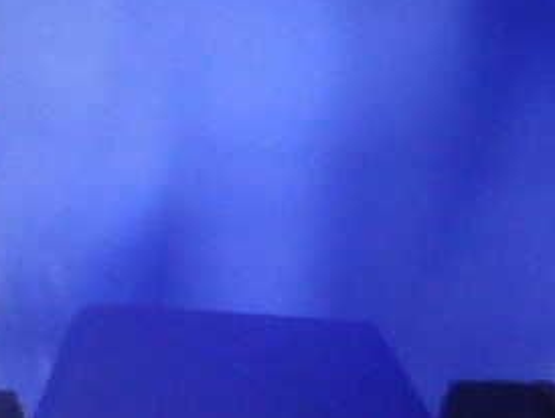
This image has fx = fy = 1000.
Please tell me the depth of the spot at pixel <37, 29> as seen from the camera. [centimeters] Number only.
17
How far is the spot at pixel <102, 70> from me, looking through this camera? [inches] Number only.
7
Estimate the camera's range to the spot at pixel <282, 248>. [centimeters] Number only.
18
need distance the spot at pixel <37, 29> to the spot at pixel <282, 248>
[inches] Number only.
2
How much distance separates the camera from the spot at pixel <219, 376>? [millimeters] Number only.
101
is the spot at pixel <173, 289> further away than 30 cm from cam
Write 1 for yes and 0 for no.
0
